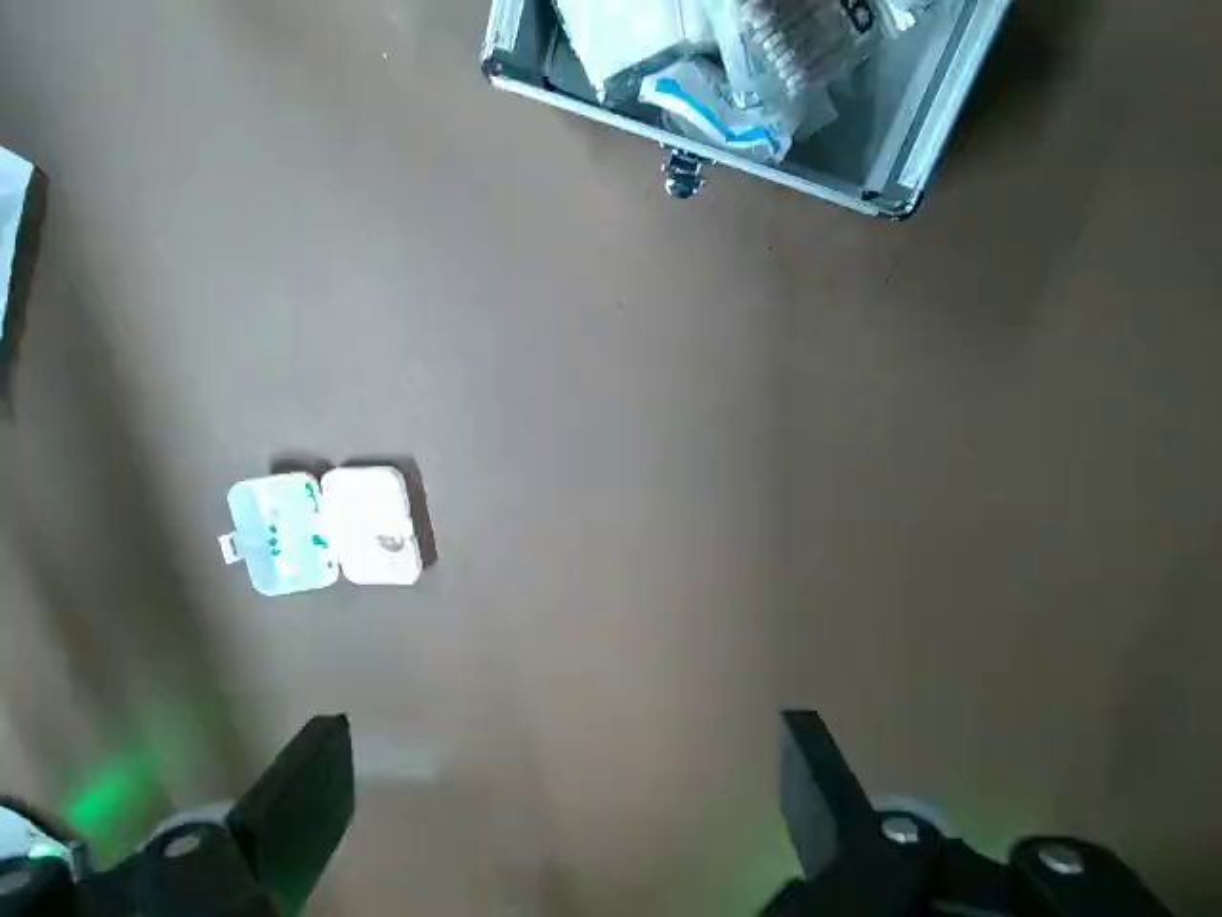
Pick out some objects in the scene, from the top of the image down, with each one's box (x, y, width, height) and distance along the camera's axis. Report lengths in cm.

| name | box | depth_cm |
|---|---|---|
| clear plastic packet | [554, 0, 162, 103] | 42.4 |
| clear plastic packet | [705, 0, 179, 105] | 41.9 |
| small white plastic case | [220, 466, 202, 130] | 65.6 |
| light blue object | [221, 472, 119, 124] | 65.6 |

